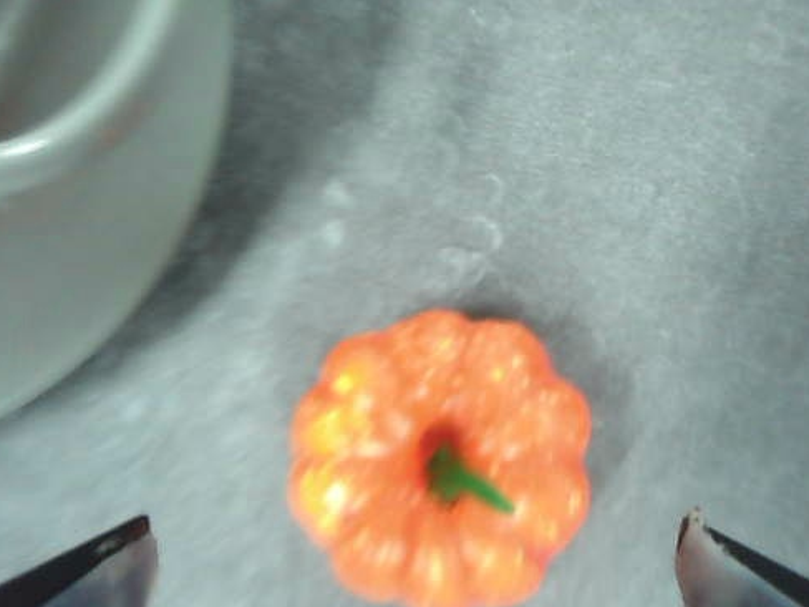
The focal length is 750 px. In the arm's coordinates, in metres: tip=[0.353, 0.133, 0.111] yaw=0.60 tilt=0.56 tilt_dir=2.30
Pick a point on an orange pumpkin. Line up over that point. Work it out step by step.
Orange pumpkin: pixel (441, 486)
Going straight down, the gripper lands at: (432, 535)
Gap right in the image: about 0.002 m
Gap up in the image: about 0.012 m
Image right, in the arm's axes = (cos(yaw), sin(yaw)) = (cos(0.60), sin(0.60)) = (0.825, 0.565)
Image up, in the arm's axes = (-sin(yaw), cos(yaw)) = (-0.565, 0.825)
Move = gap right * image right + gap up * image up = 0.002 * (0.825, 0.565) + 0.012 * (-0.565, 0.825) = (-0.005, 0.011) m
Target = tip + move = (0.353, 0.133) + (-0.005, 0.011) = (0.348, 0.144) m
Length of the move = sqrt((-0.005)^2 + 0.011^2) = 0.012 m
Lined up before moving (within 0.02 m)? 0.012 < 0.02, so yes
